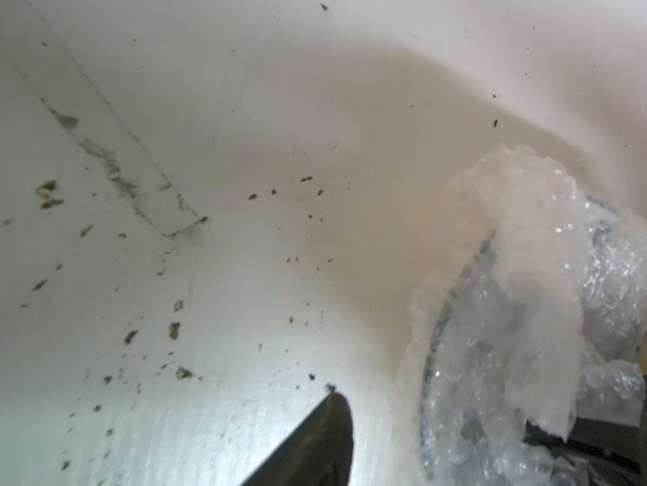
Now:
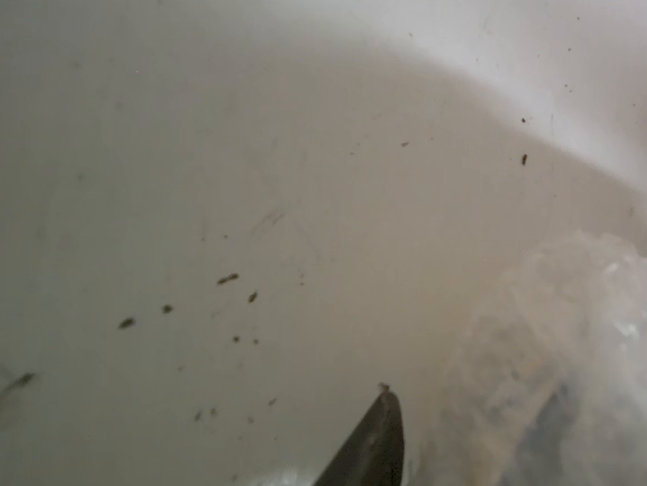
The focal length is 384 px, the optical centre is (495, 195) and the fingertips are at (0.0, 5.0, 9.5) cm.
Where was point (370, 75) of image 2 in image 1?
[389, 62]
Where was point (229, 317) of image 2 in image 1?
[306, 202]
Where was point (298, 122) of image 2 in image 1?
[346, 88]
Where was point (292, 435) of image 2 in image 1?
[342, 285]
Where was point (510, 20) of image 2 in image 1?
[483, 28]
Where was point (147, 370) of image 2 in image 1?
[262, 226]
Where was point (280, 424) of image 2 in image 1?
[335, 276]
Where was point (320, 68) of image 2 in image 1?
[360, 56]
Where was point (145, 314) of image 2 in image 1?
[262, 193]
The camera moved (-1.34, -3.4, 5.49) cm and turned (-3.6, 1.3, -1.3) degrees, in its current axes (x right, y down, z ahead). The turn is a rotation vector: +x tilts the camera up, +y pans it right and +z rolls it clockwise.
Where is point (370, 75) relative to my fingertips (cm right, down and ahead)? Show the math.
In image 1: (389, 62)
Lens distortion: small, but non-square pixels can throw off triangulation
Depth by eye: about 10.1 cm
Right of the camera: about -3.3 cm
Down from the camera: about -3.0 cm
From the fingertips = (right, down, depth) - fingertips = (-3.3, -3.0, 10.1) - (0.0, 5.0, 9.5) = (-3.3, -8.0, 0.6) cm
If I closed now, would that point be between the fingertips? no
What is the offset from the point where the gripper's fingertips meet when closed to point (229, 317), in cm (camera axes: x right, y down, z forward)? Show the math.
In image 1: (306, 202)
Lens distortion: small
Corrected for the turn = (306, 202) rotated by (3.6, -1.3, 1.3) degrees = (295, 173)
Parallax in y = 173 - 317 = -144 px
Pixels from centre = 173 - 195 = -22 px
Depth = (focal length * move down - pixels from centre * move ahead) / parallax = (384 * (-3.4) - (-22) * 5.49) / (-144) = (-1305.6 - (-120.78)) / (-144) = -1184.82 / (-144) = 8.2 cm
Right of the camera: about -5.7 cm
Down from the camera: about 2.4 cm
From the fingertips = (right, down, depth) - fingertips = (-5.7, 2.4, 8.2) - (0.0, 5.0, 9.5) = (-5.7, -2.6, -1.3) cm
If I closed now, would that point be between the fingertips? no
